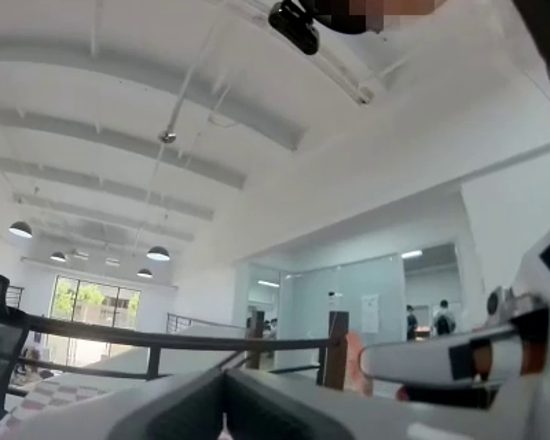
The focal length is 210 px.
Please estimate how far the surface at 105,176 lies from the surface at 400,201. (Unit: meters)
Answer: 4.936 m
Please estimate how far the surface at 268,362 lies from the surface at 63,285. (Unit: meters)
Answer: 5.718 m
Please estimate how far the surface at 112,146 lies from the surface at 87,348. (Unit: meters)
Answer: 5.665 m
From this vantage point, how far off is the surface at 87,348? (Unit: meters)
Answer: 3.560 m
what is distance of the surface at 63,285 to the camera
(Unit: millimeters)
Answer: 3515 mm
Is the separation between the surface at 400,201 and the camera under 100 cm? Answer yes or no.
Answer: No
